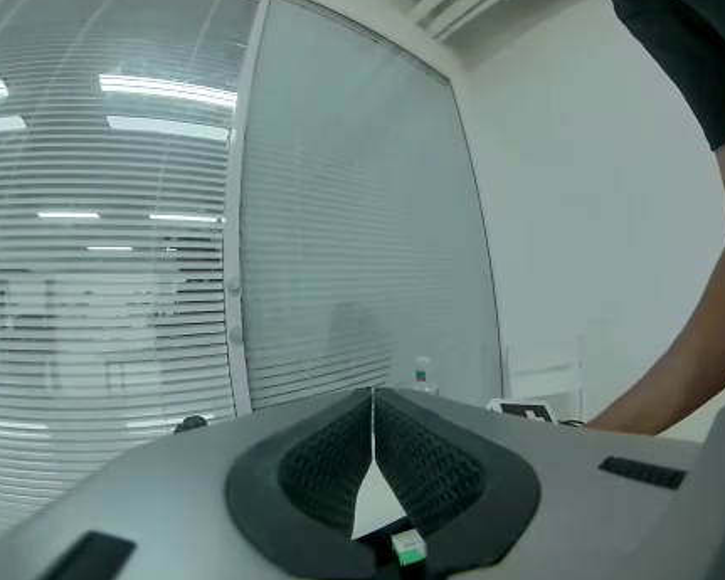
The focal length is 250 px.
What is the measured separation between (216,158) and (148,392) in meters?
0.536

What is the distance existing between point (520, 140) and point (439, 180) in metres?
0.544

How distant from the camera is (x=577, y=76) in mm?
738

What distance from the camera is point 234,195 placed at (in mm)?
532

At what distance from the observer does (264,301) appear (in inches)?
21.99

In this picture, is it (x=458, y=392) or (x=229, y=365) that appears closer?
(x=229, y=365)

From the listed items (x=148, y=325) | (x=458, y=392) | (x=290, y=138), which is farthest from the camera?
(x=458, y=392)

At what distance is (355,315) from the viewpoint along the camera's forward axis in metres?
0.687

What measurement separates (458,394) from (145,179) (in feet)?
3.765

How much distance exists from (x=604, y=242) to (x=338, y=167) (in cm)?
108.3

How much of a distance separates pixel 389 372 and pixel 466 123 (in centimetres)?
132.4

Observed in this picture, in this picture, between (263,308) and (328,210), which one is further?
(328,210)

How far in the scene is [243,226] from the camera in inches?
21.44

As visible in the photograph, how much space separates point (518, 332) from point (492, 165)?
2.814 ft

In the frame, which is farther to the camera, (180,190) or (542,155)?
(542,155)

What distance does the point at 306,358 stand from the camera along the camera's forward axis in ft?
1.964

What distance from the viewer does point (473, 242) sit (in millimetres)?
1062

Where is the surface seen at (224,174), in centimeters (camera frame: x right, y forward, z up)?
(-33.0, 52.9, 27.2)

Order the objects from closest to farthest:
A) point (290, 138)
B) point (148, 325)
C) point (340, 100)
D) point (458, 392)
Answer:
point (148, 325) → point (290, 138) → point (340, 100) → point (458, 392)

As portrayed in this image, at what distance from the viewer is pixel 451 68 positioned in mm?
1195

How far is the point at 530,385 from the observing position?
3.325 feet

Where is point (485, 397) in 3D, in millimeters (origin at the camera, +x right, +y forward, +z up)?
(524, 990, -472)

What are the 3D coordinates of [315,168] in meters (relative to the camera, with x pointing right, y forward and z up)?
(-0.135, 0.662, 0.339)
